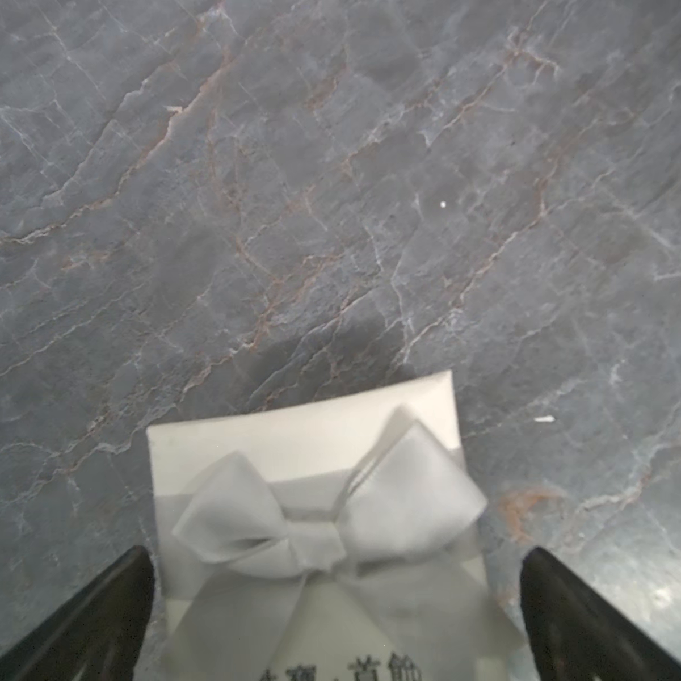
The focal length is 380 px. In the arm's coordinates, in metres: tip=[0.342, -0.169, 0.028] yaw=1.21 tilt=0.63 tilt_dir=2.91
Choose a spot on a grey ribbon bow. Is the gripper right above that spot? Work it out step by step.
Grey ribbon bow: pixel (408, 504)
Going straight down, the gripper lands at: (339, 558)
Offset right in the image: about 0.016 m
Offset up in the image: about 0.018 m
Image right, in the arm's axes = (cos(yaw), sin(yaw)) = (cos(1.21), sin(1.21)) = (0.353, 0.936)
Image up, in the arm's axes = (-sin(yaw), cos(yaw)) = (-0.936, 0.353)
Move = offset right * image right + offset up * image up = 0.016 * (0.353, 0.936) + 0.018 * (-0.936, 0.353) = (-0.011, 0.021) m
Target = tip + move = (0.342, -0.169) + (-0.011, 0.021) = (0.331, -0.148) m
Distance to move = sqrt((-0.011)^2 + 0.021^2) = 0.024 m
Lined up (within 0.02 m)? 0.024 >= 0.02, so no
